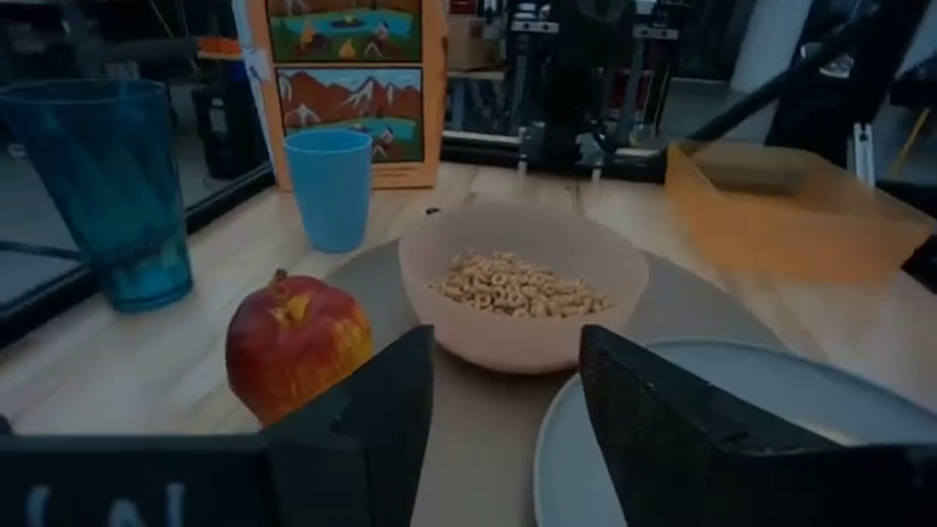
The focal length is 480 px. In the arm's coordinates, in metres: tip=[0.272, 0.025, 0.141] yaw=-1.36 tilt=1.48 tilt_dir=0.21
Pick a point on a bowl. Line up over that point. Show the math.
Bowl: at (523, 292)
Where the gripper would land: below the picture
Offset right in the picture ≈ 0.032 m
Offset up in the picture ≈ 0.209 m
Picture right, in the arm's axes = (cos(yaw), sin(yaw)) = (cos(-1.36), sin(-1.36)) = (0.209, -0.978)
Picture up, in the arm's axes = (-sin(yaw), cos(yaw)) = (0.978, 0.209)
Move = offset right * picture right + offset up * picture up = 0.032 * (0.209, -0.978) + 0.209 * (0.978, 0.209) = (0.211, 0.012) m
Target = tip + move = (0.272, 0.025) + (0.211, 0.012) = (0.483, 0.037) m
Distance to move = sqrt(0.211^2 + 0.012^2) = 0.211 m
Already lined up (within 0.02 m)? 0.211 >= 0.02, so no
